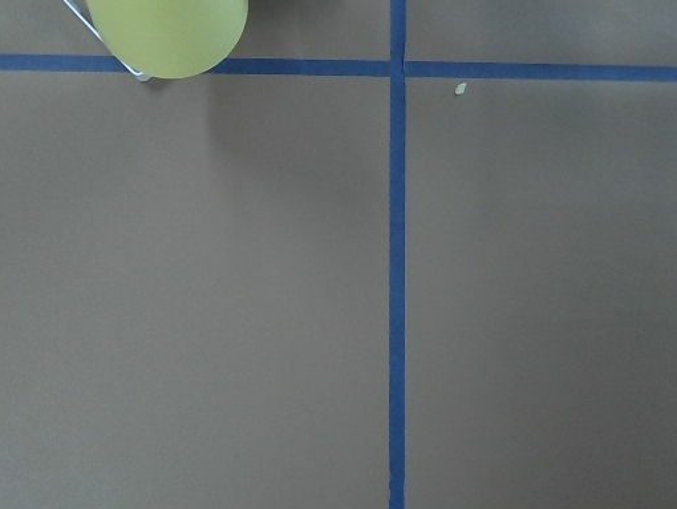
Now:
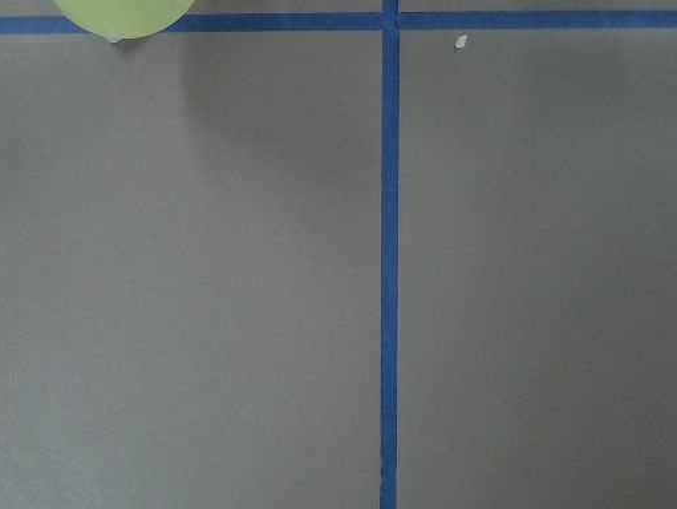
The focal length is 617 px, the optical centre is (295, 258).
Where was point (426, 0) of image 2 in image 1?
[429, 51]
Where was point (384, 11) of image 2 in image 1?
[392, 59]
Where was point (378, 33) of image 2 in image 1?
[387, 80]
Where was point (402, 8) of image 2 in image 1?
[408, 57]
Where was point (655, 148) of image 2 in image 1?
[631, 185]
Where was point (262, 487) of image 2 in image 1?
[276, 502]
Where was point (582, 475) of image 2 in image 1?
[573, 485]
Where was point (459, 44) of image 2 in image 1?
[459, 91]
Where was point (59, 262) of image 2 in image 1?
[84, 285]
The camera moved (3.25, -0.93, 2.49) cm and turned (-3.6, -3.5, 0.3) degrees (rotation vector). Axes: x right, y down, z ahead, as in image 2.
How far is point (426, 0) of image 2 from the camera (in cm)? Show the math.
Match in image 1: (429, 51)
Lens distortion: small
With the camera's turn undone = (429, 51) rotated by (3.6, 3.5, -0.3) degrees = (472, 2)
Shift in x = 472 - 426 = 46 px
Pixels from centre = 472 - 295 = 177 px
Depth = (focal length * move right - pixels from centre * move ahead) / shift = (617 * 3.25 - 177 * 2.49) / 46 = (2005.25 - 440.73) / 46 = 1564.52 / 46 = 34.0 cm
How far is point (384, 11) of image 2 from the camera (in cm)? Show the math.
Match in image 1: (392, 59)
Lens distortion: small
With the camera's turn undone = (392, 59) rotated by (3.6, 3.5, -0.3) degrees = (433, 12)
Shift in x = 433 - 384 = 49 px
Pixels from centre = 433 - 295 = 138 px
Depth = (focal length * move right - pixels from centre * move ahead) / shift = (617 * 3.25 - 138 * 2.49) / 49 = (2005.25 - 343.62) / 49 = 1661.63 / 49 = 33.9 cm
